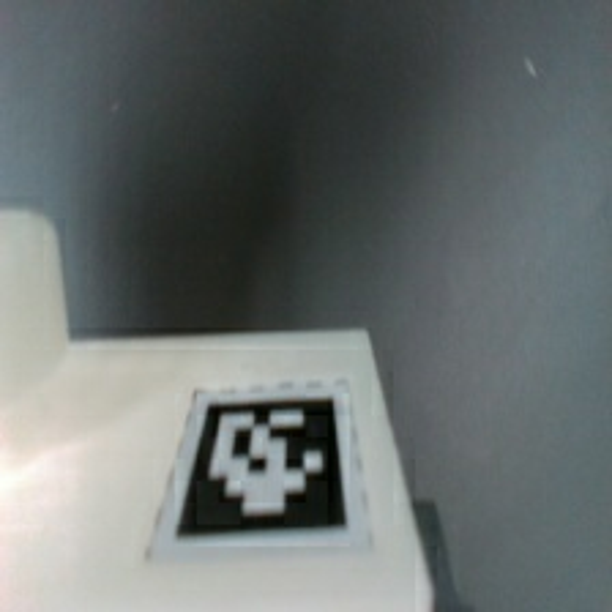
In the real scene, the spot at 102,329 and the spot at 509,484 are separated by 13 cm, point to point.
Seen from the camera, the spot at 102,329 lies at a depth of 13 cm.
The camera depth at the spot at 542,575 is 15 cm.
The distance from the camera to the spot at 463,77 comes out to 12 cm.
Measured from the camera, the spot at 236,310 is 13 cm away.
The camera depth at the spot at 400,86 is 12 cm.
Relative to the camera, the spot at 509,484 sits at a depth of 15 cm.
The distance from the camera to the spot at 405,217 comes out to 13 cm.
